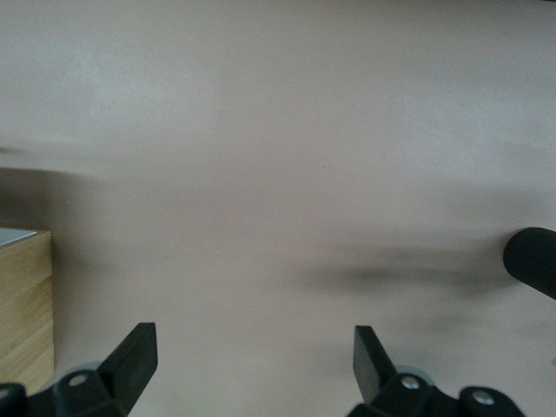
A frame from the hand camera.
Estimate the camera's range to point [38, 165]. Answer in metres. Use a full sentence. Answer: The depth of point [38, 165] is 0.506 metres.
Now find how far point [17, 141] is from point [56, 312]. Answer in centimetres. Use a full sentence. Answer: From point [56, 312] to point [17, 141] it is 27.9 centimetres.
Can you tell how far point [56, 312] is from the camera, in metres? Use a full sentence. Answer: Point [56, 312] sits 0.553 metres from the camera.
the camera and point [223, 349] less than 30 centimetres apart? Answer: no
